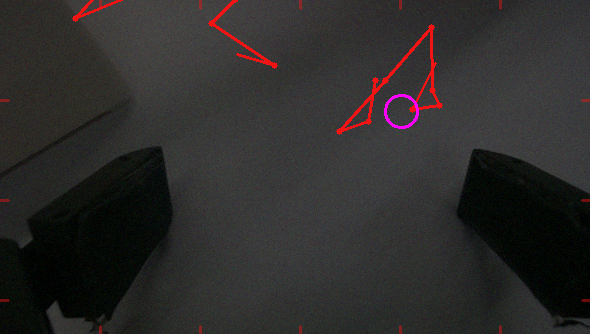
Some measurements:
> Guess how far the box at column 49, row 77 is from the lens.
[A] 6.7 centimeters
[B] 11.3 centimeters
B
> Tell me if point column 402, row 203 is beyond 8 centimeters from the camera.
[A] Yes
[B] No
A
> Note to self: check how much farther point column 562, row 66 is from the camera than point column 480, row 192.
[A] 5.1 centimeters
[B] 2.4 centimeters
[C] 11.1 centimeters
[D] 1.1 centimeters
A
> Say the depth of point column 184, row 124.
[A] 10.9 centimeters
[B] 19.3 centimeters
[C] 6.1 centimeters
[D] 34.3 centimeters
A
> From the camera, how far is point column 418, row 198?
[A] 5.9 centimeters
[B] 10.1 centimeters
B
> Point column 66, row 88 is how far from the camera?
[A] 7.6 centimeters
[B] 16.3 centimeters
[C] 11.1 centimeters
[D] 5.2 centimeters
C
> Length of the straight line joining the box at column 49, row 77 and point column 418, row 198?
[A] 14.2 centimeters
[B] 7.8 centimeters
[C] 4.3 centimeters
A
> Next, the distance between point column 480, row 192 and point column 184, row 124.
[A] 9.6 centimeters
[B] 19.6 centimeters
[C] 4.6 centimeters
A
